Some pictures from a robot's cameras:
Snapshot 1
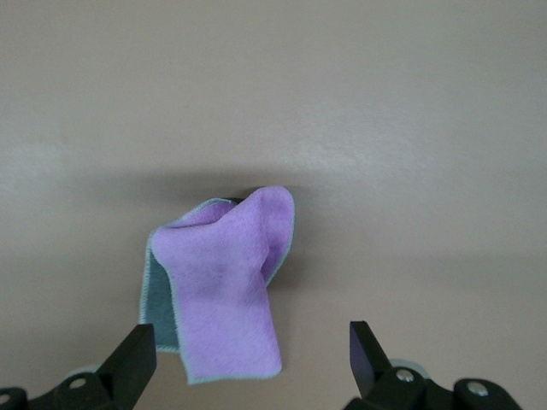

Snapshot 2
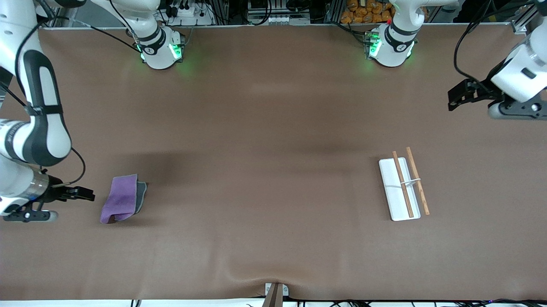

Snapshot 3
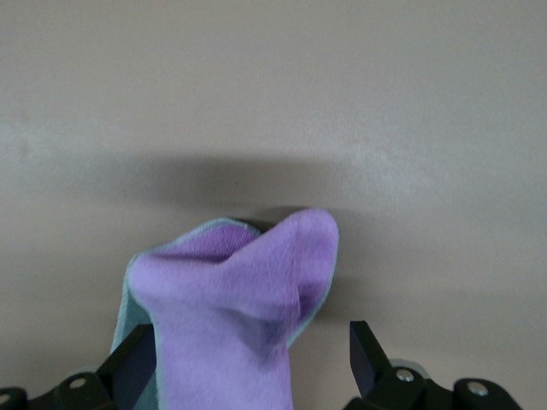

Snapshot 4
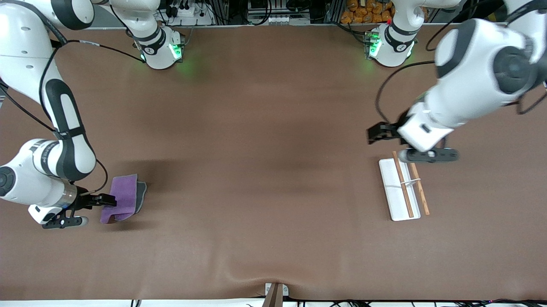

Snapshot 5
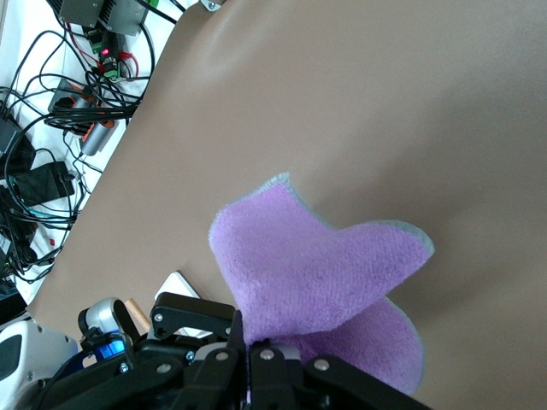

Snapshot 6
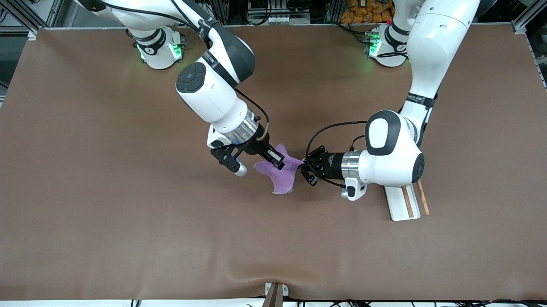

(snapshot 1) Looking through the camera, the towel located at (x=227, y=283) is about 11.5 inches away.
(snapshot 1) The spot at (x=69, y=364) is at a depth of 12.8 inches.
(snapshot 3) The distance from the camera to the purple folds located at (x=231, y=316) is 7.6 inches.
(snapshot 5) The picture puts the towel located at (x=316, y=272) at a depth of 5.7 inches.
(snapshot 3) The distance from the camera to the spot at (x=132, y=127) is 8.3 inches.
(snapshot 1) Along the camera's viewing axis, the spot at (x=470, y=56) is 11.1 inches out.
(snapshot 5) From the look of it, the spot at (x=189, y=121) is 21.1 inches from the camera.
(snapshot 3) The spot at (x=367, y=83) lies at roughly 7.7 inches from the camera.
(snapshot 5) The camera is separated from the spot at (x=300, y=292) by 5.5 inches.
